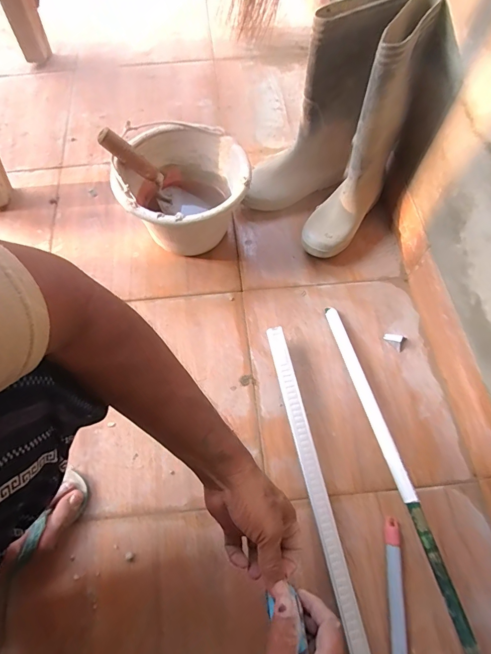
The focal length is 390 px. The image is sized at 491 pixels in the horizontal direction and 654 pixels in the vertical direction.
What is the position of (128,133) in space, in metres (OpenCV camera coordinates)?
(-0.226, -0.370, 0.753)

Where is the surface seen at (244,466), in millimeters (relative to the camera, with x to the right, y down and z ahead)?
(-1, 146, 401)

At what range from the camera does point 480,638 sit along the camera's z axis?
545 millimetres

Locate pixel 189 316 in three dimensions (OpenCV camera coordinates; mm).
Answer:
(-109, -20, 754)

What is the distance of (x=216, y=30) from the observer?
3.931ft

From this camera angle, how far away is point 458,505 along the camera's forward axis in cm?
62.0

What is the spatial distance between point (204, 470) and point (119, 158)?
57.8 centimetres

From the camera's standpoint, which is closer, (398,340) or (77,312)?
(77,312)

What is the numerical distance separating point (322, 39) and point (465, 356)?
54.6 centimetres

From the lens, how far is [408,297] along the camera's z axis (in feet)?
2.60

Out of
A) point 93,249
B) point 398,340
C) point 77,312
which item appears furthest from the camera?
point 93,249

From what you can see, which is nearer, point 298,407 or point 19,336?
point 19,336

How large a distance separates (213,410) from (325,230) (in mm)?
509

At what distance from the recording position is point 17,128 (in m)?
1.01

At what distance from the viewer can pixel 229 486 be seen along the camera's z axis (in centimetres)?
39.6

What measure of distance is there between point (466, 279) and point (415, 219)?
0.19 meters

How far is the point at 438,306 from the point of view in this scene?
71.0cm

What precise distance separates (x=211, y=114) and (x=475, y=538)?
3.553ft

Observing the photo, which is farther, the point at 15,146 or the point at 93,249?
the point at 15,146

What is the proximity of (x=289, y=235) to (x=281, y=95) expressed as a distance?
0.48 meters

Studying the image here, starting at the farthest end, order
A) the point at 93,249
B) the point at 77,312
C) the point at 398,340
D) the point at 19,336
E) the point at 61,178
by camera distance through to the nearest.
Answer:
the point at 61,178
the point at 93,249
the point at 398,340
the point at 77,312
the point at 19,336

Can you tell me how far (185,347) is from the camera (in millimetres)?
728

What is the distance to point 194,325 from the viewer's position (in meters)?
0.75
